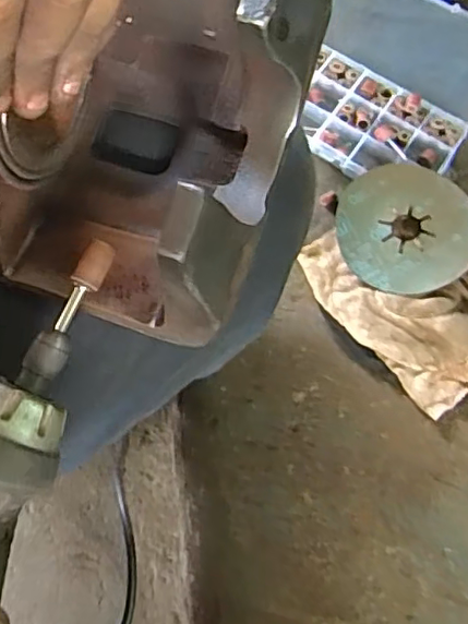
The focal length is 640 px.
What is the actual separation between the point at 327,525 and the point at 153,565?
26.3 cm

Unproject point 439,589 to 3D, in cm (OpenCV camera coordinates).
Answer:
(13.5, 18.3, 46.0)

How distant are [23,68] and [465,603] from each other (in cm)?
44.5

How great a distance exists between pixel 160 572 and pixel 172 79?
55.7 cm

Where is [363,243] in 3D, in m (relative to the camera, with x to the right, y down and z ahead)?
(0.103, -0.057, 0.521)

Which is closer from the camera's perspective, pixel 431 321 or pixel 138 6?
pixel 138 6

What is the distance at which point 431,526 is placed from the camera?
1.550 feet

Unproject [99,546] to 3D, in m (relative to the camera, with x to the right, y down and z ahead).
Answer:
(-0.137, 0.233, 0.664)

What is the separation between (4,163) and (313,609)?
37.3 centimetres

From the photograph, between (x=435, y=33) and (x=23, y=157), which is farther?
(x=435, y=33)

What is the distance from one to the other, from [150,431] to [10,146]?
1.804ft

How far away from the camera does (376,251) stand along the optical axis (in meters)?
0.521

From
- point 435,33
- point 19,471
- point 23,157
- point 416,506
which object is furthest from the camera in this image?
point 435,33

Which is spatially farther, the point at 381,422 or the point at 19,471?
the point at 381,422

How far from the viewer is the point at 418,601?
456mm

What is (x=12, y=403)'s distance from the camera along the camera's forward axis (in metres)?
0.162

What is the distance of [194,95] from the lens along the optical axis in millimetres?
216

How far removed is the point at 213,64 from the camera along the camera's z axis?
0.698ft

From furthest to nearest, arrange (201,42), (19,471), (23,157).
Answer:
(201,42) > (23,157) > (19,471)

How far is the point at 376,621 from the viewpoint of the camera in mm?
449

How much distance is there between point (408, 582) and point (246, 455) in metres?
0.133

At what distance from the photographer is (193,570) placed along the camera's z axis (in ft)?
1.520

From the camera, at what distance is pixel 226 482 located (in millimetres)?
472
